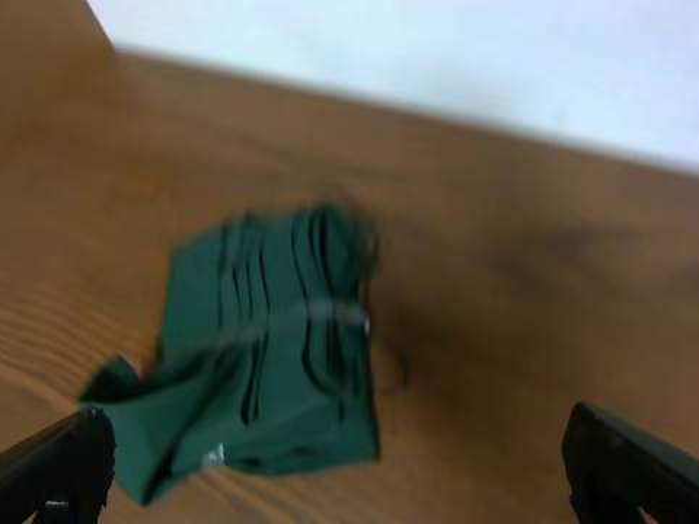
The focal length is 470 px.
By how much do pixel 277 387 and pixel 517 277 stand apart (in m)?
0.192

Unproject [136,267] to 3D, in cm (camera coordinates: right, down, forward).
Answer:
(-17.6, 0.4, 38.2)

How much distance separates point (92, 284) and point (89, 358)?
66 mm

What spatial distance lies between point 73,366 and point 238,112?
27.6 centimetres

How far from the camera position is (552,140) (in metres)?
0.407

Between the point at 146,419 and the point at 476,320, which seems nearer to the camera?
the point at 146,419

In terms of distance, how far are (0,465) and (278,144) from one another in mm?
399

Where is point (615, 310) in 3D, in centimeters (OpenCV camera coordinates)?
(18.1, 3.4, 33.0)

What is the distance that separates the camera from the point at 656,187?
1.242 ft

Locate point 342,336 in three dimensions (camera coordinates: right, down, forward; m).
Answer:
(-0.004, 0.046, 0.293)

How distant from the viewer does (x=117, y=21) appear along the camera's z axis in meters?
0.513

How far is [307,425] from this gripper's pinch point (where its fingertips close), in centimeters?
19.4

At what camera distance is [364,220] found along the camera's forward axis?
0.387 metres

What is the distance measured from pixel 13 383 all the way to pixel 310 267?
242 mm

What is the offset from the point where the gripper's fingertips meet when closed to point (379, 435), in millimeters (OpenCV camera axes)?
(24, 76, 204)

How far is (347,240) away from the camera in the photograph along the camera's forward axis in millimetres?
327

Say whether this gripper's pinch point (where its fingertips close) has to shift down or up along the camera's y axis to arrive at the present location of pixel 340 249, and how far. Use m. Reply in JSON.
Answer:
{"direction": "up", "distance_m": 0.042}

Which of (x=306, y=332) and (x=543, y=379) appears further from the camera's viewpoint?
(x=543, y=379)

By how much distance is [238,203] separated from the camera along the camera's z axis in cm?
40.8

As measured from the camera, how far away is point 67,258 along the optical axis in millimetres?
393

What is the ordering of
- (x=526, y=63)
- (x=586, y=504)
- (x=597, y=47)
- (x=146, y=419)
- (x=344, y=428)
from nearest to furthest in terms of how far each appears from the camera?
(x=586, y=504)
(x=146, y=419)
(x=344, y=428)
(x=597, y=47)
(x=526, y=63)

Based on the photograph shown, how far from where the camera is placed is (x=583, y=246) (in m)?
0.357

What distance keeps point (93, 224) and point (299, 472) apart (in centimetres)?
28.1

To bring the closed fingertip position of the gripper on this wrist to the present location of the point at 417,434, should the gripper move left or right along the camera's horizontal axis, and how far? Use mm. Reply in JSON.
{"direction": "right", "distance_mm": 48}

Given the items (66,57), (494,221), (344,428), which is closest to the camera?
(344,428)

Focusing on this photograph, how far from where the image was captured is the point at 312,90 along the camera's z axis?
1.549 feet

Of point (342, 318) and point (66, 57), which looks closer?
point (342, 318)
